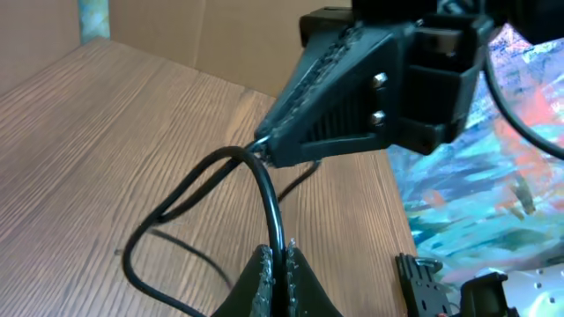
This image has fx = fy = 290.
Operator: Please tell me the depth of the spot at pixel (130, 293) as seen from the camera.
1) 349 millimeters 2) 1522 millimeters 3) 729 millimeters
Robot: 1) 349 millimeters
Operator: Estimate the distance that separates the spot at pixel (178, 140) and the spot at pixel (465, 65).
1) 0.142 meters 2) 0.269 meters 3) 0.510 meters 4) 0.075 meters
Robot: 3) 0.510 meters
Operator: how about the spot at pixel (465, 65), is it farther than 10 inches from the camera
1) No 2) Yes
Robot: 1) No
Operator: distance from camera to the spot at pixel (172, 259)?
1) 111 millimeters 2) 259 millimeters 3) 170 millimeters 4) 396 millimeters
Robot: 4) 396 millimeters
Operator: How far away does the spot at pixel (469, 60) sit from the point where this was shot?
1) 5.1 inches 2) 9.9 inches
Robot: 1) 5.1 inches
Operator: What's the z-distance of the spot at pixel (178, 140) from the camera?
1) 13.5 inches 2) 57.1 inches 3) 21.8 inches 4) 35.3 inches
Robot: 3) 21.8 inches
